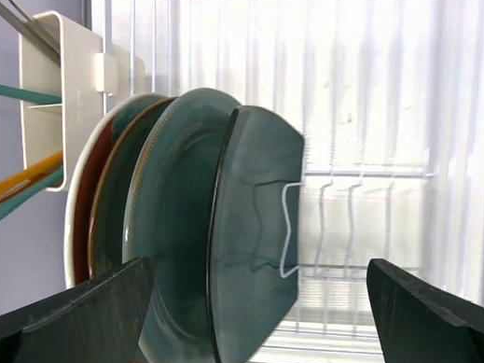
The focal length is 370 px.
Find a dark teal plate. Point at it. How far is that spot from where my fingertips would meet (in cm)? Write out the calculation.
Where the fingertips would meet: at (259, 264), depth ≈ 14.9 cm
Dark teal plate: at (251, 296), depth ≈ 26.2 cm
Ahead = object depth − fingertip depth = 26.2 − 14.9 = 11.3 cm
Right of the fingertips ≈ -1.0 cm
Down from the fingertips ≈ 3.5 cm
Distance = √(ahead² + right² + down²) = √(11.3² + (-1.0)² + 3.5²) = 11.9 cm
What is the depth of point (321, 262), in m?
0.399
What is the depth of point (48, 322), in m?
0.082
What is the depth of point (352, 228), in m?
0.391
